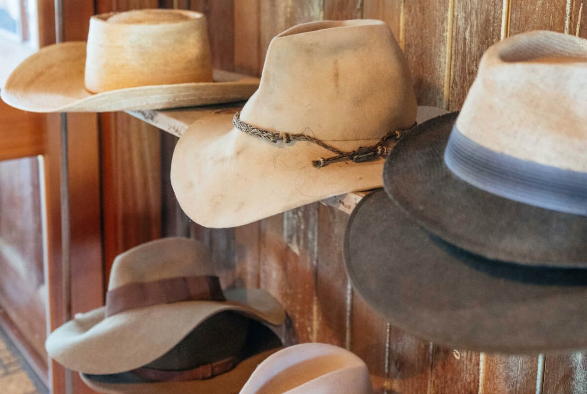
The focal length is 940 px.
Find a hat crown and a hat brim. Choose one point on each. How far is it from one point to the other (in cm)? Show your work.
Hat crown: pixel (334, 83), depth ≈ 98.8 cm
Hat brim: pixel (257, 172), depth ≈ 101.3 cm
Offset in the image plane ≈ 12.4 cm
Depth offset = 101.3 - 98.8 = 2.5 cm
Straight-line distance = sqrt(offset in the image plane^2 + depth offset^2) = sqrt(12.4^2 + 2.5^2) = 12.6 cm
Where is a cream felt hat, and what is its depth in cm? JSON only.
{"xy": [310, 122], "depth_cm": 99.8}
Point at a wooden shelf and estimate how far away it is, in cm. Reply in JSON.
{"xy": [195, 114], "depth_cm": 128.7}
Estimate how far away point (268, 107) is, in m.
1.018
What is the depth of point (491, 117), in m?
0.818
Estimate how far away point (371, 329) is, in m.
1.360
